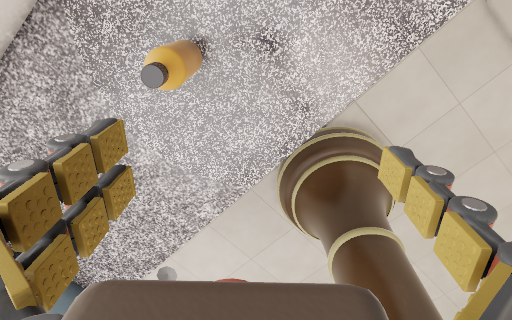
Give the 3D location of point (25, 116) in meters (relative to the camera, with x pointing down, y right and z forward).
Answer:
(-0.073, -0.386, 0.530)

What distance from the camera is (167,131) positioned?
0.536 m

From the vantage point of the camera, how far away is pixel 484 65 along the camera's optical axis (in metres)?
1.308

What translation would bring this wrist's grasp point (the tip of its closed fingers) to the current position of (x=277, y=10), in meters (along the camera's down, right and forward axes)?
(-0.214, 0.031, 0.285)

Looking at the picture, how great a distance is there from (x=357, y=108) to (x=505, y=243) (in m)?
1.378

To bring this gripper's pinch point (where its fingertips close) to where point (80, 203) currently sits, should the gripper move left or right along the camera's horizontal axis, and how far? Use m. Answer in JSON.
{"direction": "left", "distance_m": 0.075}

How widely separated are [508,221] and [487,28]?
993 mm

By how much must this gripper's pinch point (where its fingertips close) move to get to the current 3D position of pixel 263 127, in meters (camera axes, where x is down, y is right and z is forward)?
(-0.054, 0.013, 0.360)

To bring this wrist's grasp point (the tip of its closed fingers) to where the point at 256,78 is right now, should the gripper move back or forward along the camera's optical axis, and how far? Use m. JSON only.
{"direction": "forward", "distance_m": 0.326}

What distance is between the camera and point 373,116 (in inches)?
55.53

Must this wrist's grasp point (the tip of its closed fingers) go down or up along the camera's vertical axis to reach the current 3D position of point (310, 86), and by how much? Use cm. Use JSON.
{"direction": "up", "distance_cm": 11.5}

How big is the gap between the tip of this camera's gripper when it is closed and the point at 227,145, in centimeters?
37.9

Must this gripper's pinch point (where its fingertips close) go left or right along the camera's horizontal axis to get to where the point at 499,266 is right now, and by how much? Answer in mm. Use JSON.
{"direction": "right", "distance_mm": 67}

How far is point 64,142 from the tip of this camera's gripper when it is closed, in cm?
8.7

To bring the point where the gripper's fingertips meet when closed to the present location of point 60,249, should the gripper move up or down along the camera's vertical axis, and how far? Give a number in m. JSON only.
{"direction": "down", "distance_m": 0.032}

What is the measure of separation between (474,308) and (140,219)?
2.004 ft

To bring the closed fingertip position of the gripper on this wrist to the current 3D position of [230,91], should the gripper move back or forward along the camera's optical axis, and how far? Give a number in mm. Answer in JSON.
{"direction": "forward", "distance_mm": 335}

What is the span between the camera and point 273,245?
173.0 centimetres

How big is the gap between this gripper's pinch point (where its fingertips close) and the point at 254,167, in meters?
0.392

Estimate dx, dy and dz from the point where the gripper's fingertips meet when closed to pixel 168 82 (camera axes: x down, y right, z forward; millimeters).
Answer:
(-91, -102, 205)
